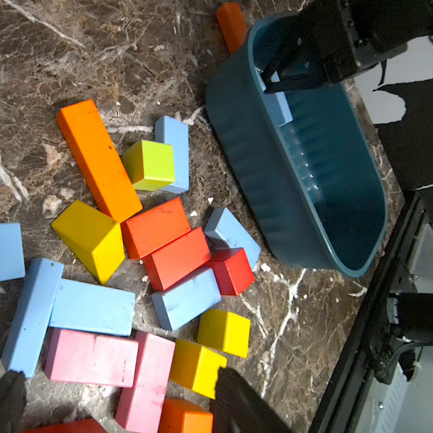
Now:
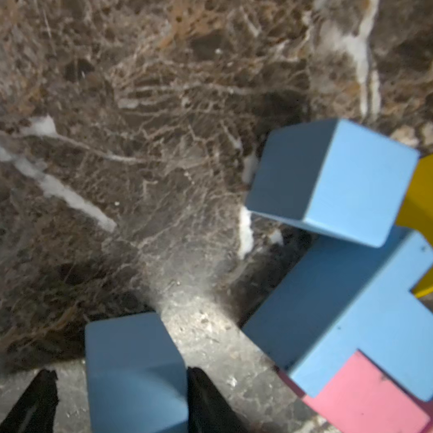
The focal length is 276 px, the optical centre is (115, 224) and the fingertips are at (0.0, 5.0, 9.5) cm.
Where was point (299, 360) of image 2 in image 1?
[12, 359]
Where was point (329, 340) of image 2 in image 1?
[22, 338]
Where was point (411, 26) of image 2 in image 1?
[24, 149]
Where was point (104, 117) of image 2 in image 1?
out of view
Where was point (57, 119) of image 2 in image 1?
out of view
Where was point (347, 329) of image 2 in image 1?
[31, 326]
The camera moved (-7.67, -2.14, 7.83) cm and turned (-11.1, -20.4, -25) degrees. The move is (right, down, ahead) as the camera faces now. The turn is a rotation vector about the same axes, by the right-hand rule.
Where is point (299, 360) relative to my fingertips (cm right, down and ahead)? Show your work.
In image 1: (12, 359)
Lens distortion: small
Corrected for the turn = (12, 359) rotated by (11.1, 20.4, 25) degrees = (85, 263)
Parallax in x = 85 - 299 = -214 px
Pixels from centre = 85 - 115 = -30 px
Depth = (focal length * move right - pixels from centre * move ahead) / parallax = (276 * (-7.67) - (-30) * 7.83) / (-214) = (-2116.92 - (-234.9)) / (-214) = -1882.02 / (-214) = 8.8 cm
Right of the camera: about 5.9 cm
Down from the camera: about 4.1 cm
From the fingertips = (right, down, depth) - fingertips = (5.9, 4.1, 8.8) - (0.0, 5.0, 9.5) = (5.9, -0.9, -0.7) cm
Between the fingers? no
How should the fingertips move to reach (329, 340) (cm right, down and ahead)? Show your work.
In image 1: (22, 338)
Lens distortion: small
Corrected for the turn = (22, 338) rotated by (11.1, 20.4, 25) degrees = (99, 251)
Parallax in x = 99 - 329 = -230 px
Pixels from centre = 99 - 115 = -16 px
Depth = (focal length * move right - pixels from centre * move ahead) / parallax = (276 * (-7.67) - (-16) * 7.83) / (-230) = (-2116.92 - (-125.28)) / (-230) = -1991.64 / (-230) = 8.7 cm
Right of the camera: about 6.8 cm
Down from the camera: about 3.4 cm
From the fingertips = (right, down, depth) - fingertips = (6.8, 3.4, 8.7) - (0.0, 5.0, 9.5) = (6.8, -1.6, -0.8) cm
Between the fingers? no
